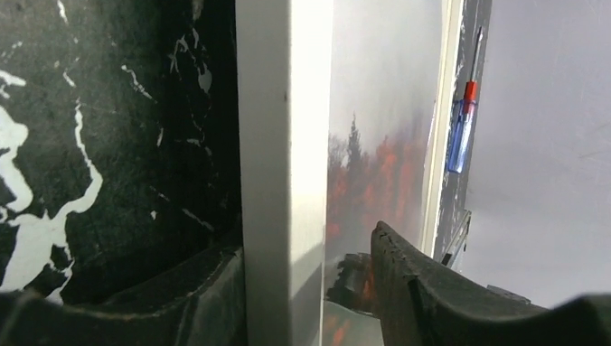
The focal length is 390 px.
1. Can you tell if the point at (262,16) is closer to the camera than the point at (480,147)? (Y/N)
Y
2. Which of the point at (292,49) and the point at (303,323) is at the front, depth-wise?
the point at (292,49)
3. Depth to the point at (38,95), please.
8.2cm
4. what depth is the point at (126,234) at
10.5cm
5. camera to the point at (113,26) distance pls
9.4cm
